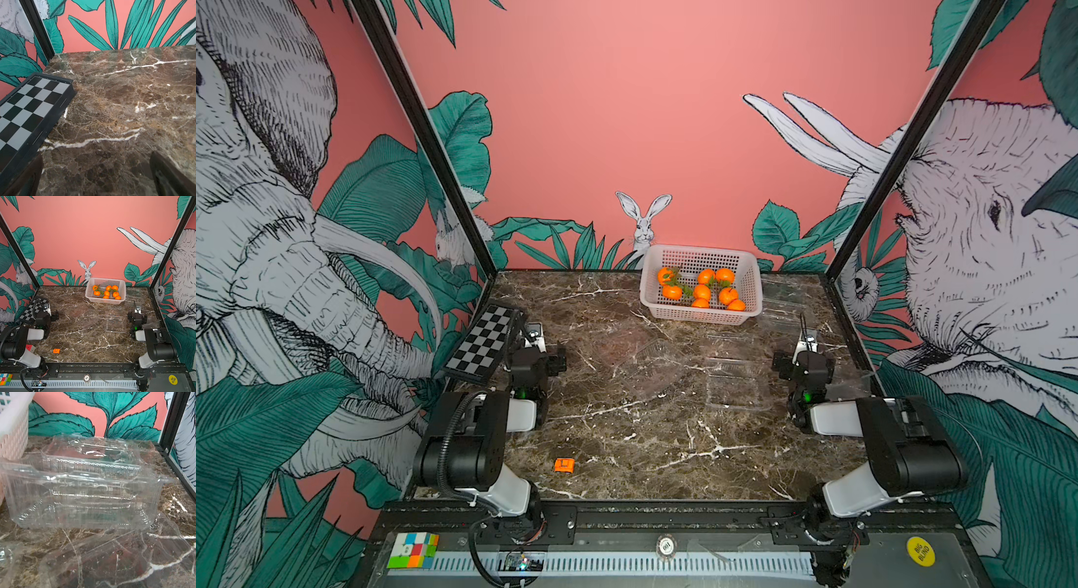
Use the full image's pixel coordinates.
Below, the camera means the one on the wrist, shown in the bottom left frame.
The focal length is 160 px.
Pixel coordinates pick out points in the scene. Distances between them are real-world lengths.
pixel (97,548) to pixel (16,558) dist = 8.8 centimetres
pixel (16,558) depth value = 19.7 centimetres
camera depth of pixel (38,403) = 40.3 centimetres
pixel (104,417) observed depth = 43.2 centimetres
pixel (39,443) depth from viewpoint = 37.9 centimetres
